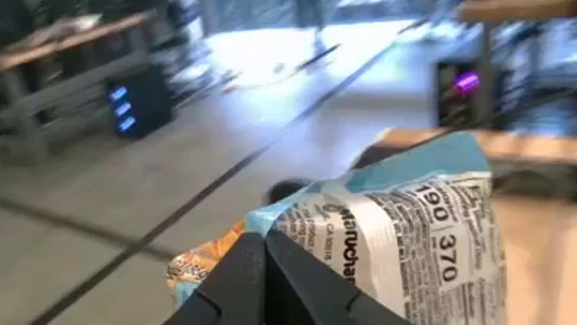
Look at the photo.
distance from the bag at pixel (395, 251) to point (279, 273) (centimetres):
4.9
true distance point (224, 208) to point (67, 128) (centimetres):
243.5
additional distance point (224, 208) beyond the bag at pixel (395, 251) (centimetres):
239.2
